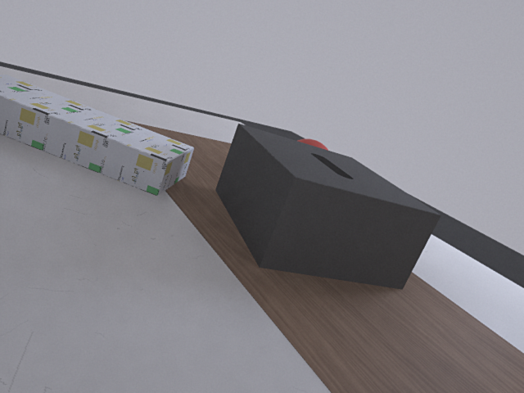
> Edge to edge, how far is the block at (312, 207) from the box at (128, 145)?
3.4 cm
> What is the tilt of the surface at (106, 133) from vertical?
88 degrees
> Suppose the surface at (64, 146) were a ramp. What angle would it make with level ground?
90 degrees
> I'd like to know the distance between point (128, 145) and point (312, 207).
16.6 cm
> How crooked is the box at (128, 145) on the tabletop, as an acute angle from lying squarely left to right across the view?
8 degrees
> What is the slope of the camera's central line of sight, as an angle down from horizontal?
17 degrees
